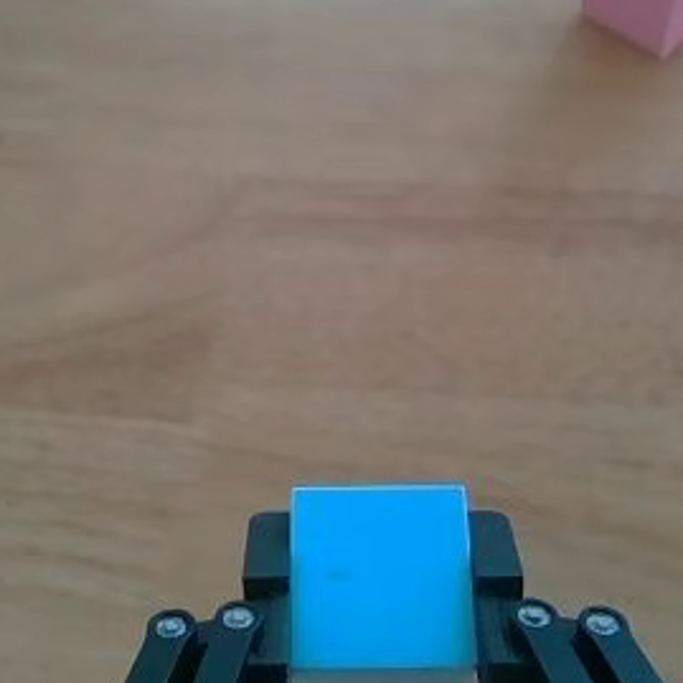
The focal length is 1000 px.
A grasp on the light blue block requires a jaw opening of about 2.8 centimeters.
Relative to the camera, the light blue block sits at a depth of 15.9 centimeters.
